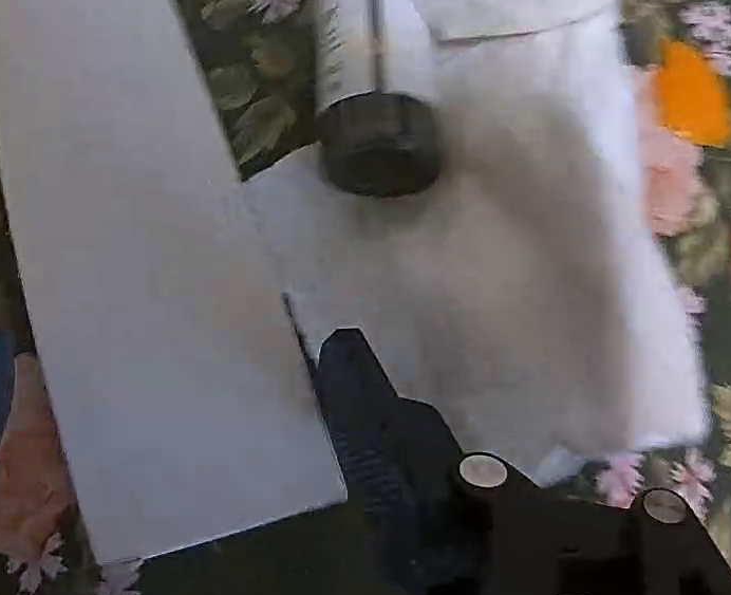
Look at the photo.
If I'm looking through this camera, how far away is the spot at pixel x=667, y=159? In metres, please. around 0.160m
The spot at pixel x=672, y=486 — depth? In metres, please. around 0.144m
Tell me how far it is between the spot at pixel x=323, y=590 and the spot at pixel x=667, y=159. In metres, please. around 0.132m
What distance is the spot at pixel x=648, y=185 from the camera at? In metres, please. around 0.158m
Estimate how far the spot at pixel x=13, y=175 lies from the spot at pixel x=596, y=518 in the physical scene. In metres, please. around 0.126m
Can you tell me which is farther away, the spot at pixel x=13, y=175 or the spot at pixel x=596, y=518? the spot at pixel x=13, y=175
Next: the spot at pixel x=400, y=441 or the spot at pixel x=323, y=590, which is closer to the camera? the spot at pixel x=400, y=441
